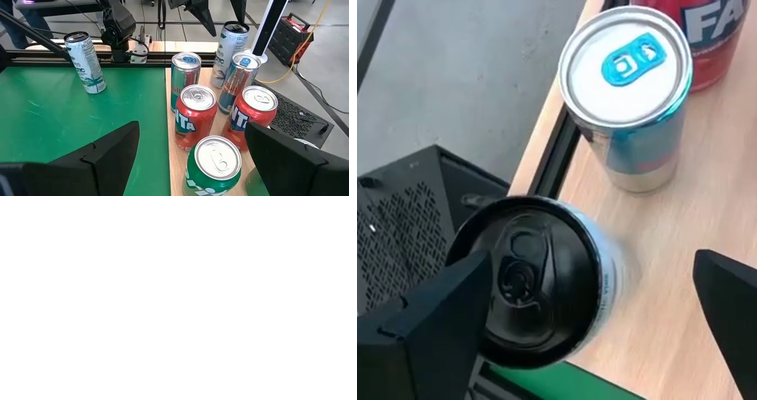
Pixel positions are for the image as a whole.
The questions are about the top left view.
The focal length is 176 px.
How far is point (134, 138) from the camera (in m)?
0.095
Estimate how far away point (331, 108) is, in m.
1.693
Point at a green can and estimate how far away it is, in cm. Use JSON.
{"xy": [218, 164], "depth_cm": 19.6}
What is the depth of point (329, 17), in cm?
326.7
